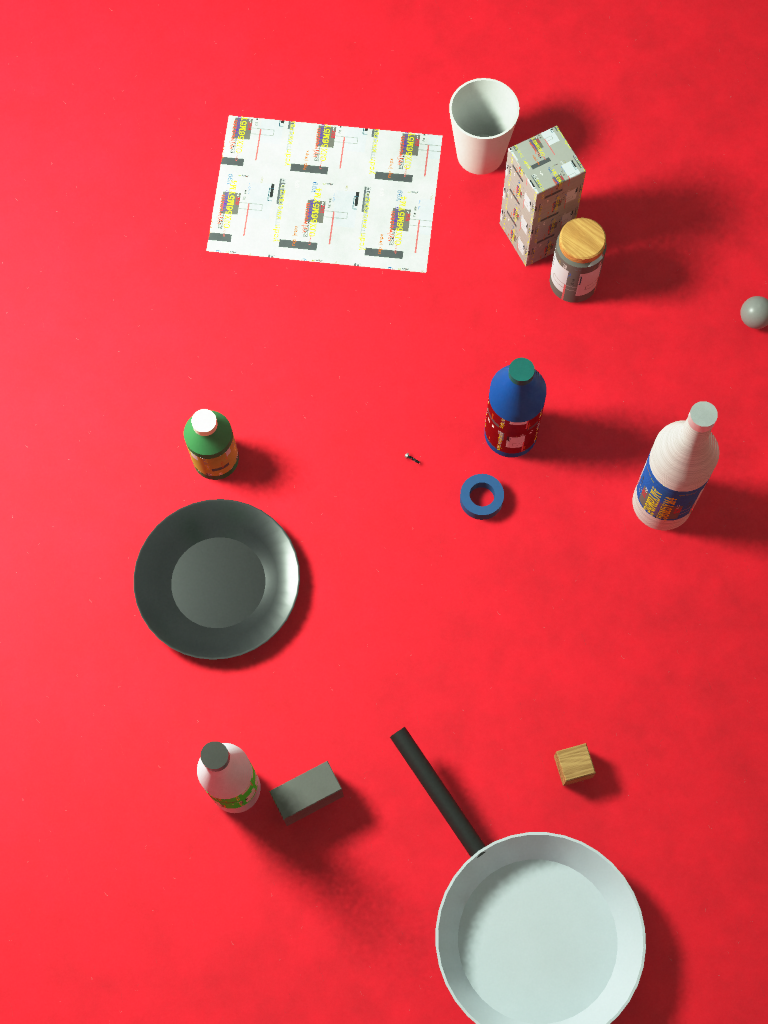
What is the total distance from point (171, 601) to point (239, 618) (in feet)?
0.289

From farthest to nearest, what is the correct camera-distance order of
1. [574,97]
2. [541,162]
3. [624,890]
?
[574,97] → [541,162] → [624,890]

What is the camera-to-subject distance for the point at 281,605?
200.7 cm

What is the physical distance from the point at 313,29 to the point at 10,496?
0.791 meters

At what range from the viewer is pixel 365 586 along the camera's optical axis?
203.1cm

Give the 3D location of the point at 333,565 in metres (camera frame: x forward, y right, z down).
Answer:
(2.040, -0.064, 0.067)

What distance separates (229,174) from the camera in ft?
7.271

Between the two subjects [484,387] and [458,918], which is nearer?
[458,918]

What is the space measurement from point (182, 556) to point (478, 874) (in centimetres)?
53.7

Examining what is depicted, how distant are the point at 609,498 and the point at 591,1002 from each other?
2.020 ft

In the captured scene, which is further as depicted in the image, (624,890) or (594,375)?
(594,375)

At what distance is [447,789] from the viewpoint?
74.84 inches

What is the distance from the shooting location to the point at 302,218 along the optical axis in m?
2.194

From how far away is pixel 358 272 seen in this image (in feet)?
7.112

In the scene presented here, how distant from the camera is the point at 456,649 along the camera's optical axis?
78.90 inches

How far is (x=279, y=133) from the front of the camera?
223.5cm

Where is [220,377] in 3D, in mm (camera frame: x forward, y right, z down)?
(2122, -214, -176)

